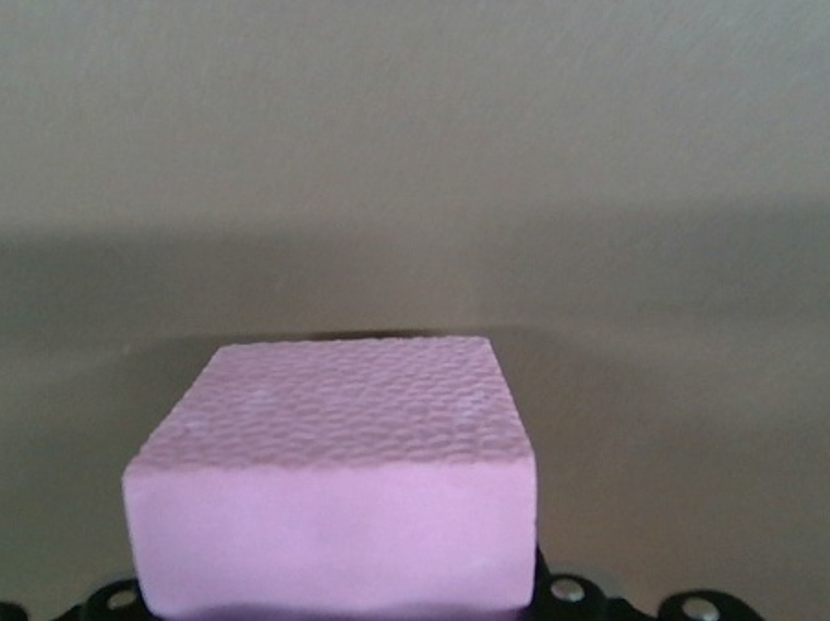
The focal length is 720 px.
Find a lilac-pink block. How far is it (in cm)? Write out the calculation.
Position in the image: (355, 476)
Endpoints: (124, 482), (533, 471)
Apparent size = √((533 − 124)² + (482 − 471)²) = 409 px
True size ≈ 5.7 cm
Depth = focal length × true size ÷ apparent size = 720 × 5.7 ÷ 409 = 10.0 cm
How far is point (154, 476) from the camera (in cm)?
9.9
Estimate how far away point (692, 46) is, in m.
0.175
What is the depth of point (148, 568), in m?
0.104
